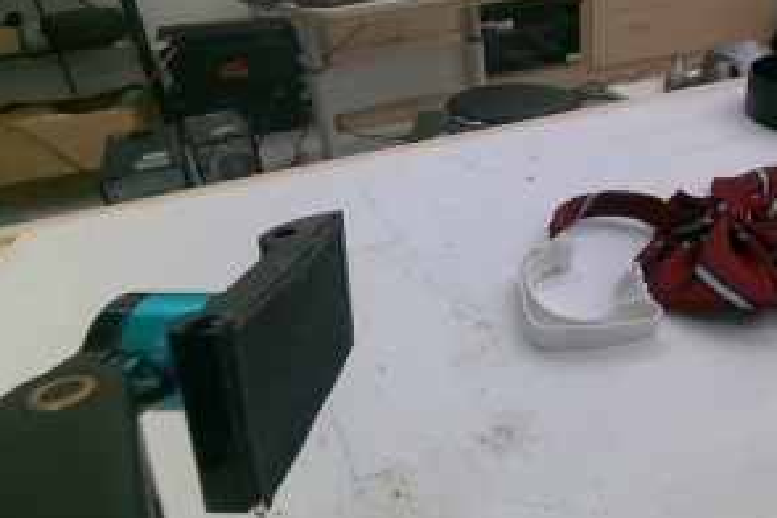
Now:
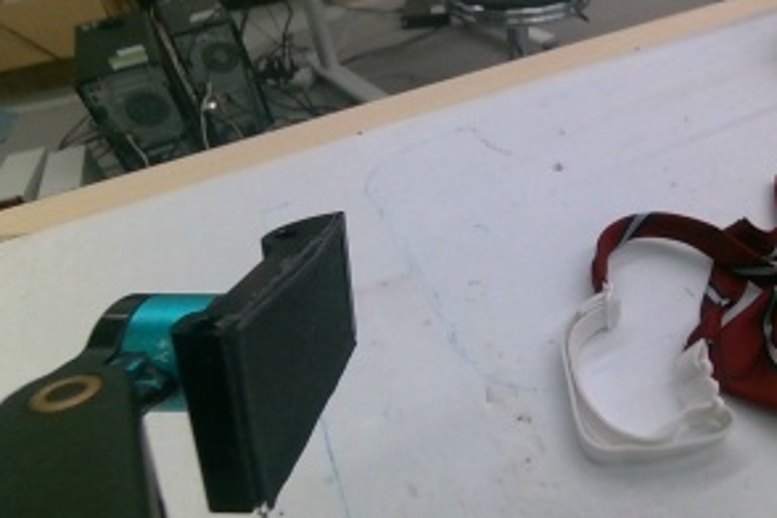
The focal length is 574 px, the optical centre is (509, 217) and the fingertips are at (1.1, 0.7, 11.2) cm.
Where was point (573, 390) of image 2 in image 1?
[525, 297]
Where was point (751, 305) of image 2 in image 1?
[685, 249]
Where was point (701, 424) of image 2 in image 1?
[632, 313]
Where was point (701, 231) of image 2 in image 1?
[645, 203]
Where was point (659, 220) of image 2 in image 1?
[609, 198]
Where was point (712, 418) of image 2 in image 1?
[642, 310]
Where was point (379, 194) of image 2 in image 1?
[373, 194]
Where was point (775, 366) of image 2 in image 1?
[699, 278]
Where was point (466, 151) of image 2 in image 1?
[451, 170]
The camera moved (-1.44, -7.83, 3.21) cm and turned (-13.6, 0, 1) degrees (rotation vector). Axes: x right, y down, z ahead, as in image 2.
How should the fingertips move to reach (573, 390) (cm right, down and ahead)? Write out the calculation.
Match in image 1: (525, 297)
Lens distortion: small
Without the rotation = (525, 297) rotated by (13.6, 0, -1) degrees = (525, 160)
Disparity in y = 160 - 390 = -230 px
Pixels from centre = 160 - 217 = -57 px
Depth = (focal length · move down - pixels from centre · move ahead) / disparity = (574 · (-7.83) - (-57) · 3.21) / (-230) = (-4494.42 - (-182.97)) / (-230) = -4311.45 / (-230) = 18.7 cm
Right of the camera = (x - centre x) · depth / focal length = (573 - 509) · 18.7 / 574 = 2.1 cm
Down from the camera = (y - centre y) · depth / focal length = (390 - 217) · 18.7 / 574 = 5.6 cm
Offset = (right, down, depth) - fingertips = (2.1, 5.6, 18.7) - (1.1, 0.7, 11.2) = (1.0, 4.9, 7.5) cm
Between the fingers? no
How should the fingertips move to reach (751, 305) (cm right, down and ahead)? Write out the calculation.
Match in image 1: (685, 249)
Lens distortion: small
Without the rotation = (685, 249) rotated by (13.6, 0, -1) degrees = (687, 108)
Disparity in y = 108 - 305 = -197 px
Pixels from centre = 108 - 217 = -109 px
Depth = (focal length · move down - pixels from centre · move ahead) / disparity = (574 · (-7.83) - (-109) · 3.21) / (-197) = (-4494.42 - (-349.89)) / (-197) = -4144.53 / (-197) = 21.0 cm
Right of the camera = (x - centre x) · depth / focal length = (751 - 509) · 21.0 / 574 = 8.9 cm
Down from the camera = (y - centre y) · depth / focal length = (305 - 217) · 21.0 / 574 = 3.2 cm
Offset = (right, down, depth) - fingertips = (8.9, 3.2, 21.0) - (1.1, 0.7, 11.2) = (7.8, 2.5, 9.8) cm
Between the fingers? no
